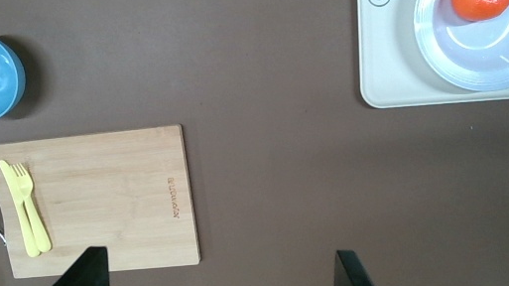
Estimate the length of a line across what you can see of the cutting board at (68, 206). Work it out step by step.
True size ~ 32.4 cm
Edge pixels: (2, 214), (189, 194)
Size in the image = sqrt((189 - 2)**2 + (214 - 194)**2) = 188 px
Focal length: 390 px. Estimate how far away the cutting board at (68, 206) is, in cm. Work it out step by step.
Depth = focal length * true size / size in the image = 390 * 32.4 / 188 = 67.2 cm
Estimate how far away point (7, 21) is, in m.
0.607
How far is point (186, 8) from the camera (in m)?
0.593
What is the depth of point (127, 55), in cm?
60.8
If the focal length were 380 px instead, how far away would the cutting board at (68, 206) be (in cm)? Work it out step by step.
Depth = focal length * true size / size in the image = 380 * 32.4 / 188 = 65.5 cm
